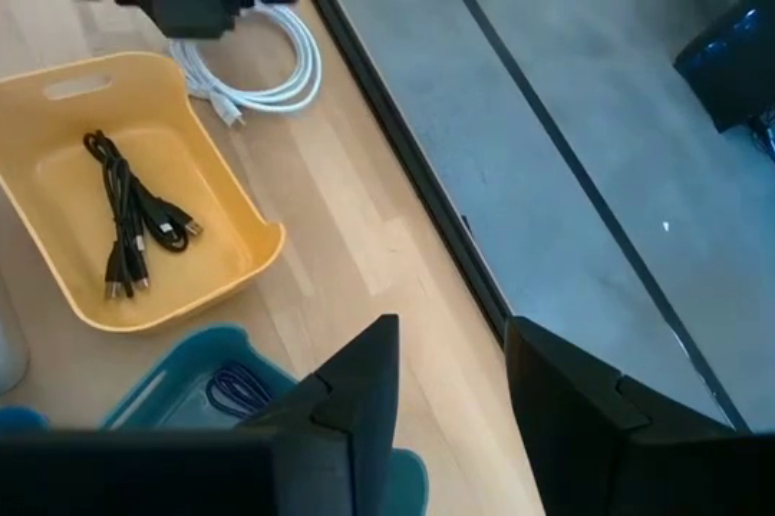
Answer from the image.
the yellow bin at pixel x=116, y=93 left or right of hand = left
the yellow bin at pixel x=116, y=93 vertical misalignment, end effector frame = up by 4.7 cm
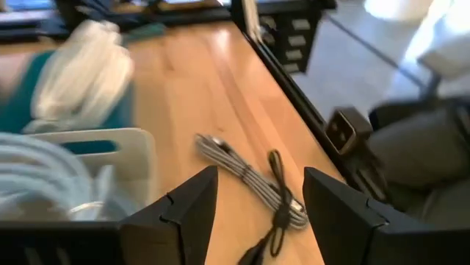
the teal bin at pixel x=15, y=110 left or right of hand = left
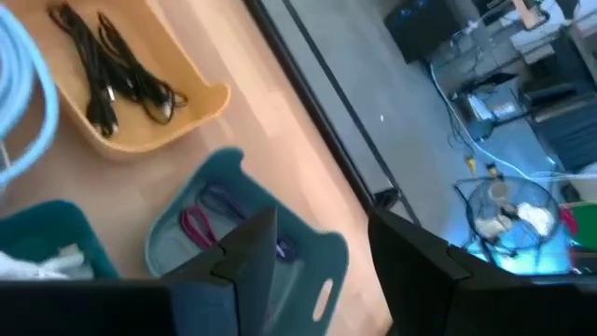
the teal bin at pixel x=48, y=227 left or right of hand = left
